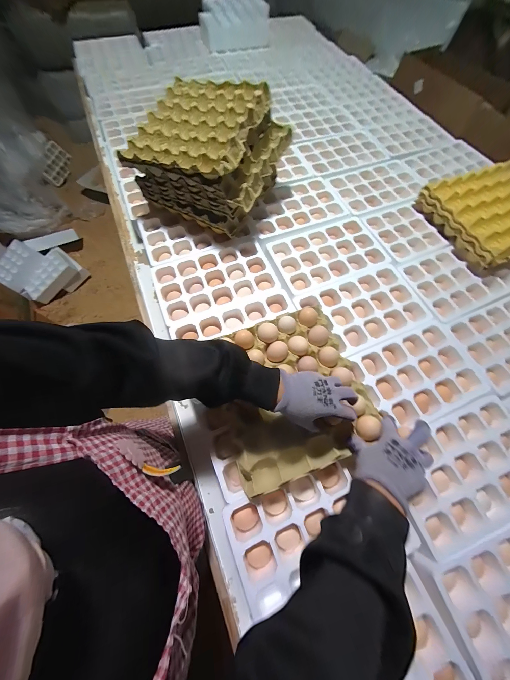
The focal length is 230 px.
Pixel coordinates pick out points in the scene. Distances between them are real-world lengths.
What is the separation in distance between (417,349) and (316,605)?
51.9 centimetres

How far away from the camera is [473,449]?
0.456m

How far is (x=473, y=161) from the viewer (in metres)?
0.851

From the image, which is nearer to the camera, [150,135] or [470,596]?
[470,596]

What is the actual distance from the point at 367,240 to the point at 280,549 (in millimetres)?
762

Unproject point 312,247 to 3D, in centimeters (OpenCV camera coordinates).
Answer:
(16.2, -26.0, 65.2)

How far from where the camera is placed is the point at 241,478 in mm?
415

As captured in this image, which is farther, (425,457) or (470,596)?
(470,596)

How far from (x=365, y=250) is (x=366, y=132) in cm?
62.3

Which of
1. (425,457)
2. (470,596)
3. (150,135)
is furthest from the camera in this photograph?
(150,135)

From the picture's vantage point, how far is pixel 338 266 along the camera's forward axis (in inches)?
25.42

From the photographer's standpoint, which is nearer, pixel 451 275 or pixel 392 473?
pixel 392 473

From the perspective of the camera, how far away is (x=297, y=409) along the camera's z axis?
12.92 inches

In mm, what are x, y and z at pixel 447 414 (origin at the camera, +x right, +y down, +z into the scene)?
(399, 156, 484)

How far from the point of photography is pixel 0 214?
6.044 feet

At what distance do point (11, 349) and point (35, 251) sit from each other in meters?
2.085

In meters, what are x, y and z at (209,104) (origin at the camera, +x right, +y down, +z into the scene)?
(-0.117, -0.608, 0.601)

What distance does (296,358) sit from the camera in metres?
0.474

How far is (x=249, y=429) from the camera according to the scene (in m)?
0.550

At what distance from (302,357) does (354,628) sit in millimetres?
347

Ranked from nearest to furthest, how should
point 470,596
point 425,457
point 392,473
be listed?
point 392,473 < point 425,457 < point 470,596

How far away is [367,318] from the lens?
563 millimetres

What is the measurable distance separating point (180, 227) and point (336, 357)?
1.851ft
